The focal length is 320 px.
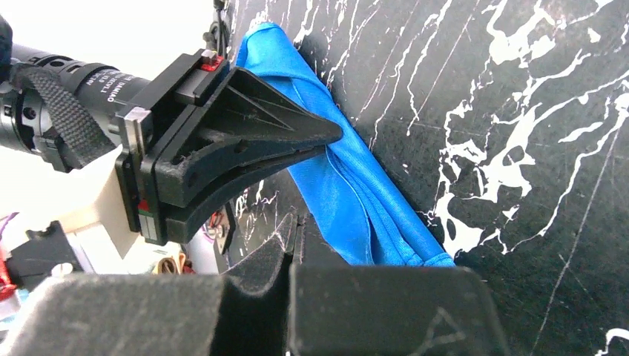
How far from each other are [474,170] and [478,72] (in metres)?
0.043

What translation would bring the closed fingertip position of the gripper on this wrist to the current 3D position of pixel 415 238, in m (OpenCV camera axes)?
(0.057, 0.011, 0.010)

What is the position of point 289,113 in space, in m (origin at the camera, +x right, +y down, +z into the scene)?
(-0.016, -0.044, 0.206)

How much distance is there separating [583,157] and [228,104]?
168 millimetres

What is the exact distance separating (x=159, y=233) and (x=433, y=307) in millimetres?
155

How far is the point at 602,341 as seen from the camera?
0.103m

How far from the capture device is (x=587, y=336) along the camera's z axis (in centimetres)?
10.6

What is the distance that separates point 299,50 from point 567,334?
266mm

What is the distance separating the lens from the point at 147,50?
0.604 metres

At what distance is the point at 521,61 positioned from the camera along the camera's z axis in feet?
0.411

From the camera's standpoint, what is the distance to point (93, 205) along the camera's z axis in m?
0.118

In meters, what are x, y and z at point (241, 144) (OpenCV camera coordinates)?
(-0.038, -0.019, 0.166)

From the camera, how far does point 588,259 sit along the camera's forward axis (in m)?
0.106

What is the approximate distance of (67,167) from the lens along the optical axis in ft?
0.545

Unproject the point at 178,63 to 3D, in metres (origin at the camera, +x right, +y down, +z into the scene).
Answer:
(-0.073, -0.063, 0.172)

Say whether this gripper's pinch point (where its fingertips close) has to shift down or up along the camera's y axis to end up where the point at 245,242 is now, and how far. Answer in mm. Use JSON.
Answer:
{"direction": "down", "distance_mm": 59}

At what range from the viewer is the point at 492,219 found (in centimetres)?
13.4

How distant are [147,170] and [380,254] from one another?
0.120 meters

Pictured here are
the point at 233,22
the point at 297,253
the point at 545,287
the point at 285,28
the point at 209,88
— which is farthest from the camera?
the point at 233,22

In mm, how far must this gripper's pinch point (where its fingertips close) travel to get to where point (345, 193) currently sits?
62

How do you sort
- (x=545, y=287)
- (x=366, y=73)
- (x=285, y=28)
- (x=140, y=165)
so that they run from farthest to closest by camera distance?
(x=285, y=28) → (x=366, y=73) → (x=140, y=165) → (x=545, y=287)

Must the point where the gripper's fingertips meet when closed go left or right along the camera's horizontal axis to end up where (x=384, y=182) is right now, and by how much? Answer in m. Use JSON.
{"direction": "right", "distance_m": 0.046}

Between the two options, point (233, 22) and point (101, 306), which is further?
point (233, 22)

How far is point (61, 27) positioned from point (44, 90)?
1.737 ft

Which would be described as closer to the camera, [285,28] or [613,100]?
[613,100]

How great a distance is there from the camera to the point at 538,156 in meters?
0.119

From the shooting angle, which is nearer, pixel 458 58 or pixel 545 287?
pixel 545 287
